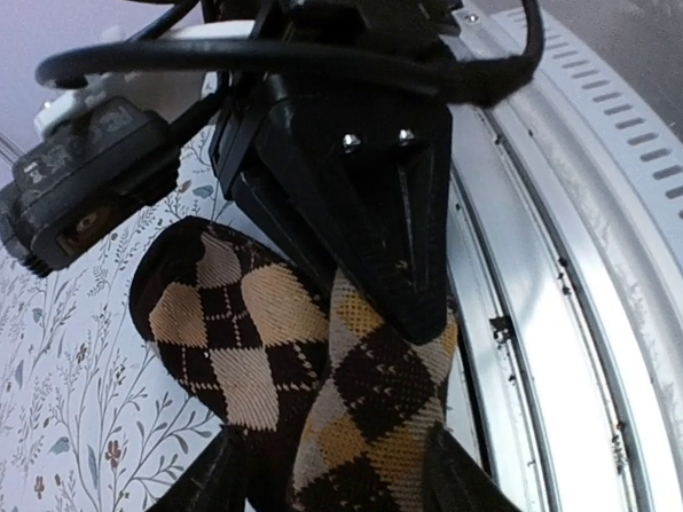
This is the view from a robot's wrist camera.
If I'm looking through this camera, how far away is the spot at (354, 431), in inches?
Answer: 3.8
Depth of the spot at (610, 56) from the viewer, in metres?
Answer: 0.167
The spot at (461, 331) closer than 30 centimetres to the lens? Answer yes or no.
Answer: yes
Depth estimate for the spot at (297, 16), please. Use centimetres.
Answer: 8.2
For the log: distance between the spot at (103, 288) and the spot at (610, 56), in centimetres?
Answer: 36.6
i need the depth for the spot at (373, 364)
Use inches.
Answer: 4.1
